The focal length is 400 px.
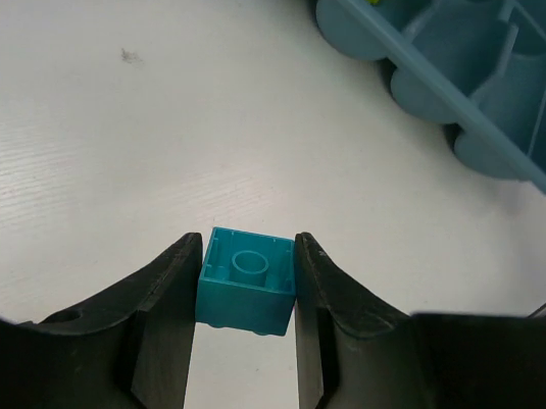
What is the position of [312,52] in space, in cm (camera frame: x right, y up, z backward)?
(4.6, 17.6, -46.0)

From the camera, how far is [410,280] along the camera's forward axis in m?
0.473

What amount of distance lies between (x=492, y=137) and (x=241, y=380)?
36.4cm

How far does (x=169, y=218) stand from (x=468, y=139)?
14.70 inches

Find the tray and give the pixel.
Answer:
(510,135)

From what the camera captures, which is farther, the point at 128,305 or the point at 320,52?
the point at 320,52

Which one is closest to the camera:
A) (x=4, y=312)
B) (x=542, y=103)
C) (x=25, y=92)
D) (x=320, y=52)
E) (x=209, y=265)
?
(x=209, y=265)

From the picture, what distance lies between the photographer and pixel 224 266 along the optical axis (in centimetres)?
13.4

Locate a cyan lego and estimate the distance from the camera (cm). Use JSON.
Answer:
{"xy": [247, 273], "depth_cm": 12.8}

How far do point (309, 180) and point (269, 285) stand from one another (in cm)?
30.7

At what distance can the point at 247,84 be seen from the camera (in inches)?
16.29

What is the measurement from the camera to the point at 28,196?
0.307m

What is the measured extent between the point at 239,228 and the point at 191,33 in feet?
0.664

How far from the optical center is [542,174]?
1.522 feet

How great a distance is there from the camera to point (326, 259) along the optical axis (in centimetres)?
11.5

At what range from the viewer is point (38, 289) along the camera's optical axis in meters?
0.301

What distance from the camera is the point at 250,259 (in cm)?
13.6

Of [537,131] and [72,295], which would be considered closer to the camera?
[72,295]

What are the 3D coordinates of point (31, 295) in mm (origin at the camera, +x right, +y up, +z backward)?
(-186, -70, -299)
